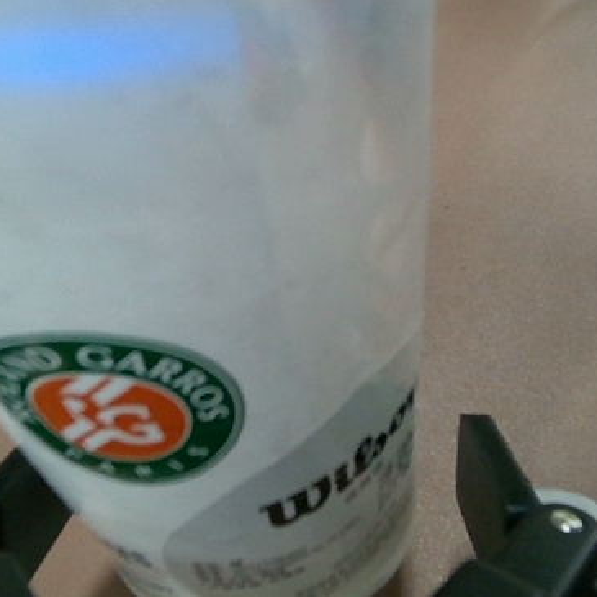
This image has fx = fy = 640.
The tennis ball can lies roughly 13 centimeters from the fingertips.
